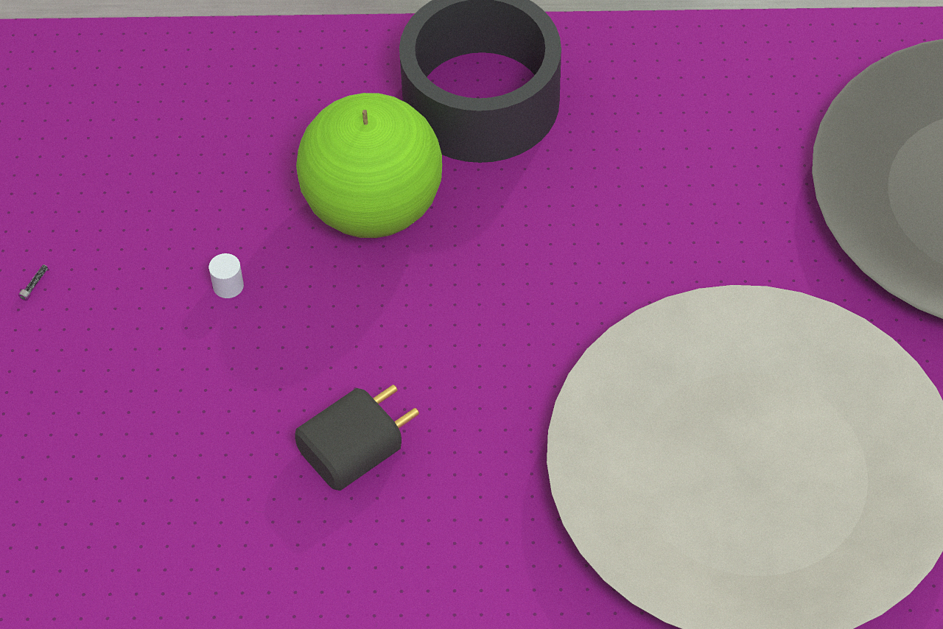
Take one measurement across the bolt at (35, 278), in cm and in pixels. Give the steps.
Real size ≈ 2.4 cm
Edges: (21, 298), (46, 266)
Size in the image = sqrt((46 - 21)^2 + (298 - 266)^2) = 41 px
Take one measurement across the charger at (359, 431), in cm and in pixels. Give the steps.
Real size ≈ 4.0 cm
Edges: (337, 400), (380, 462)
Size in the image = sqrt((380 - 337)^2 + (462 - 400)^2) = 75 px
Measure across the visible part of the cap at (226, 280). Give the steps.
Real size ≈ 2.4 cm
Edges: (222, 254), (230, 297)
Size in the image = sqrt((230 - 222)^2 + (297 - 254)^2) = 44 px
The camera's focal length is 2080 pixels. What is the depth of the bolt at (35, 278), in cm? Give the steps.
Distance = focal length * real size / size in the image = 2080 * 2.4 / 41 = 121.8 cm
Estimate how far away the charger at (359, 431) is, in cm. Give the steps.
Distance = focal length * real size / size in the image = 2080 * 4.0 / 75 = 110.9 cm
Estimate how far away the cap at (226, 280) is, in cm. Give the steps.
Distance = focal length * real size / size in the image = 2080 * 2.4 / 44 = 113.5 cm
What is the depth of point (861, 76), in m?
1.232
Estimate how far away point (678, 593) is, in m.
1.054
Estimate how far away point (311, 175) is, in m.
1.153
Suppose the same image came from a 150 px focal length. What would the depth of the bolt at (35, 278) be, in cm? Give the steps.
Distance = focal length * real size / size in the image = 150 * 2.4 / 41 = 8.8 cm
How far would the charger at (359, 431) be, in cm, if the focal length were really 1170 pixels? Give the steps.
Distance = focal length * real size / size in the image = 1170 * 4.0 / 75 = 62.4 cm
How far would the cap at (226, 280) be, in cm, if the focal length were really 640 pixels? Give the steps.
Distance = focal length * real size / size in the image = 640 * 2.4 / 44 = 34.9 cm
